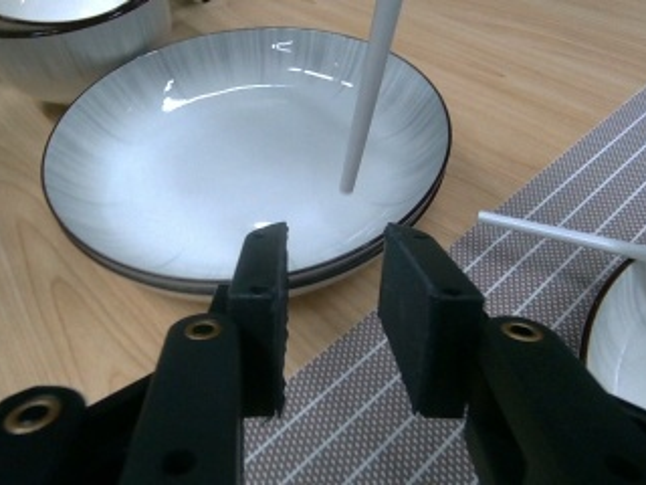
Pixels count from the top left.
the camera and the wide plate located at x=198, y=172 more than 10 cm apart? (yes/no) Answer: yes
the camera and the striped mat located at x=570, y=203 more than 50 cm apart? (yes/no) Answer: no
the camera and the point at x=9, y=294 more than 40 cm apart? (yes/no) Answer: no
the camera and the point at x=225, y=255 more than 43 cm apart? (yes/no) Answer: no
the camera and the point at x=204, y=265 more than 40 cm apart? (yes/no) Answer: no
